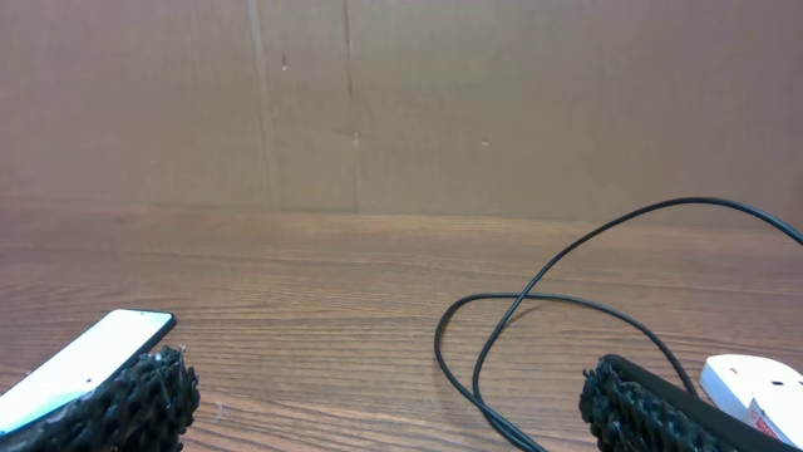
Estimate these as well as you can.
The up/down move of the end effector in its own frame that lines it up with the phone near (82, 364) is 7.3 inches down.
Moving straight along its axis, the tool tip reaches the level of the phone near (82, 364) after 7.6 inches.
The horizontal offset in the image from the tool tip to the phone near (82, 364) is 10.8 inches left.
